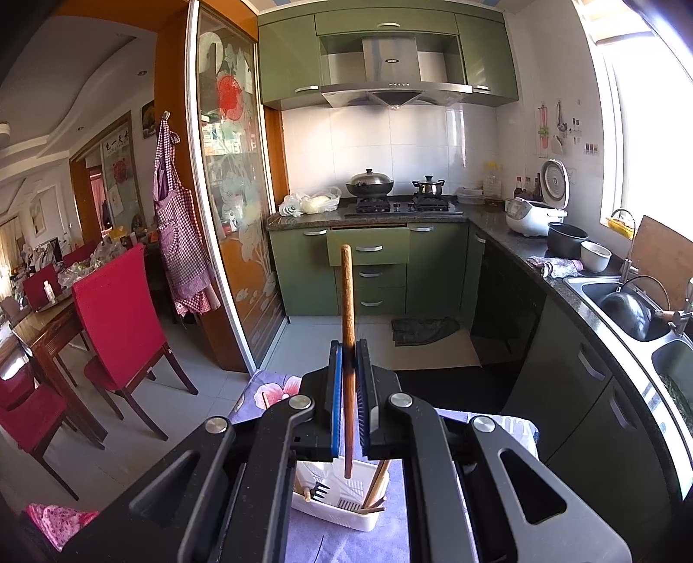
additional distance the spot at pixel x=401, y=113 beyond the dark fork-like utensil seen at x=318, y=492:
146.1 centimeters.
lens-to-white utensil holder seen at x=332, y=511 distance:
20.6 centimeters.
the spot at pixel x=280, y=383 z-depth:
57.8 centimeters.
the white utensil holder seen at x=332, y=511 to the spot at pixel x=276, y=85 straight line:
198.3 centimeters.
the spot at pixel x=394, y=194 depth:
199.4 centimeters.
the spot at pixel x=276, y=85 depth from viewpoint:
135.5 centimeters.
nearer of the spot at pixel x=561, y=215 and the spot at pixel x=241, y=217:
The spot at pixel x=561, y=215.
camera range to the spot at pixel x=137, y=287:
96.6 centimeters.
